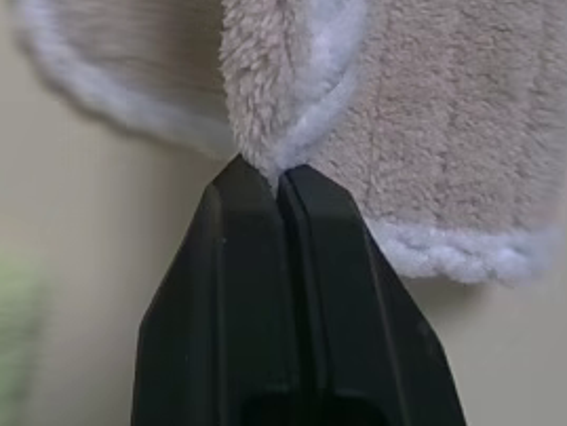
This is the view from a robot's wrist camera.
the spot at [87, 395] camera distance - 203 mm
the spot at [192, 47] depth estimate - 178 mm
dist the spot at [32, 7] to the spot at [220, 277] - 112 mm
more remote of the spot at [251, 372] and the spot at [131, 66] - The spot at [131, 66]
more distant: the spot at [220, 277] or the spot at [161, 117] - The spot at [161, 117]
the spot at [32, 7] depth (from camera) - 179 mm
